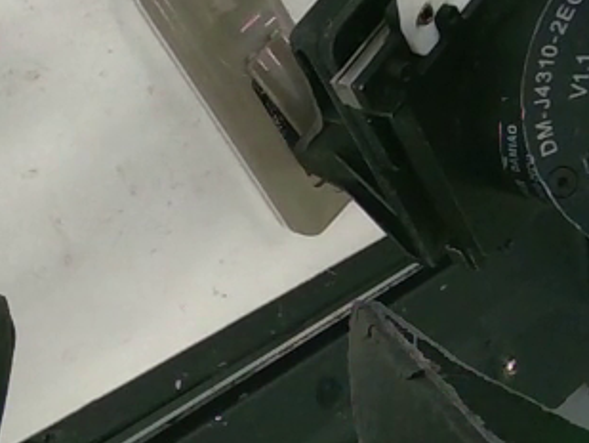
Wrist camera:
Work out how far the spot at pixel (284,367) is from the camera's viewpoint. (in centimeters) Roughly 38.5 centimeters
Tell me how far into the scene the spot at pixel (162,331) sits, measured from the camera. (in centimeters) Roughly 33.6 centimeters
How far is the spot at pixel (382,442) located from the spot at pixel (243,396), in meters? Roughly 0.257 meters
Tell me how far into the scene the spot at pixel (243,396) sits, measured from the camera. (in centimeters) Roughly 37.1 centimeters
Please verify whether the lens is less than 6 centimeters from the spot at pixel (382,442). No
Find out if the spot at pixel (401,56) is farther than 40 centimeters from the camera No
